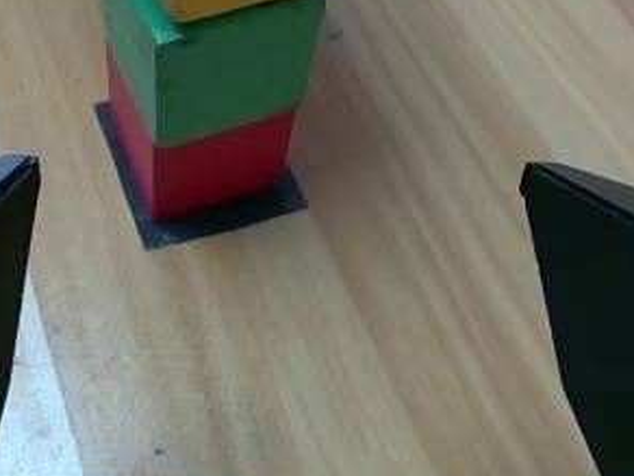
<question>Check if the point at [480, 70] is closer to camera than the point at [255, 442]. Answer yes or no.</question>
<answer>no</answer>
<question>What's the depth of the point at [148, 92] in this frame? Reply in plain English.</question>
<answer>About 19.3 centimetres from the camera.</answer>
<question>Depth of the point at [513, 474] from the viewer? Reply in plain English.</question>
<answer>Its depth is about 22.2 centimetres.</answer>
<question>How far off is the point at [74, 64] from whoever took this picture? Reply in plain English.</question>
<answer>Estimated at 26.2 centimetres.</answer>
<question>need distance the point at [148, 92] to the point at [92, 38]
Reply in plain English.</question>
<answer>Estimated: 8.8 centimetres.</answer>
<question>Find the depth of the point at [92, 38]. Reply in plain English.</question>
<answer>I'd say 26.8 centimetres.</answer>
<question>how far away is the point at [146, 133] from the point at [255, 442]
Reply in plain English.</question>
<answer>About 8.0 centimetres.</answer>
